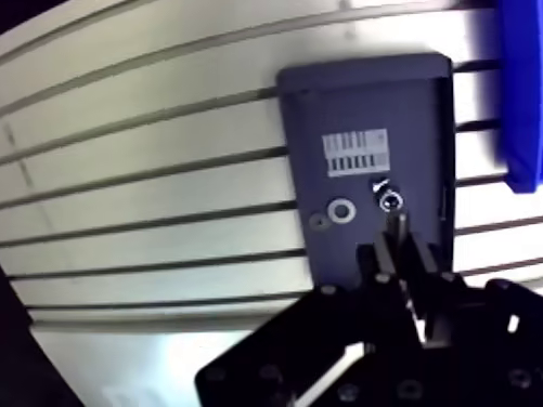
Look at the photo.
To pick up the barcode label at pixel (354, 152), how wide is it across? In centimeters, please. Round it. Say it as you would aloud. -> four centimetres
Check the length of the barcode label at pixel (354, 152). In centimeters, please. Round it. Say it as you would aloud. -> five centimetres
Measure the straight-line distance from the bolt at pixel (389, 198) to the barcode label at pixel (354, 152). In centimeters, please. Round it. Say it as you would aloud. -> five centimetres
